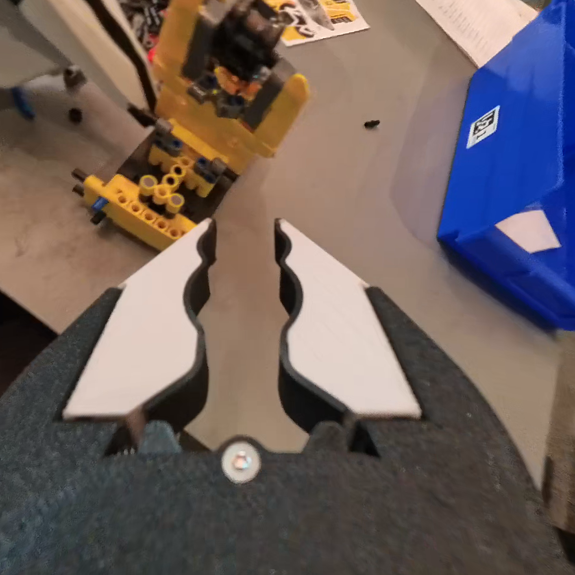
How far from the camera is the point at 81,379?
6.7 centimetres

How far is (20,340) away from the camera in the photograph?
0.26 m

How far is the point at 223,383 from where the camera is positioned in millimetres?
204

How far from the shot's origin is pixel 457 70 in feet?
1.36

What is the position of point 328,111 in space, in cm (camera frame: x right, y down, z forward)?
(3.5, -16.3, 29.2)

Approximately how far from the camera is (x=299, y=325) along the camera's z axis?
0.278ft

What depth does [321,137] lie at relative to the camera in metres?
0.28

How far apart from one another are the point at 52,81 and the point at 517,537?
27.6cm

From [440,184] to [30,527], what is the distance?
383 millimetres

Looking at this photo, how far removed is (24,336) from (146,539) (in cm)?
29.9

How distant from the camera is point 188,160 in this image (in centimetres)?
16.7

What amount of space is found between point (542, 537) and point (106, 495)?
2.52 inches

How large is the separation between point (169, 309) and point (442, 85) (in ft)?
1.46

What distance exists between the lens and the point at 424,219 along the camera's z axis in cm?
32.5

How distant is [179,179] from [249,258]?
0.08m

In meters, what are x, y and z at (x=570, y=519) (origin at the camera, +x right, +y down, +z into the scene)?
(1.078, 0.884, 1.528)

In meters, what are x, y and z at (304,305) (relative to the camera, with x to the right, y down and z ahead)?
(0.004, 0.004, 0.092)

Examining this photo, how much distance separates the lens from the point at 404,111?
34.5 cm
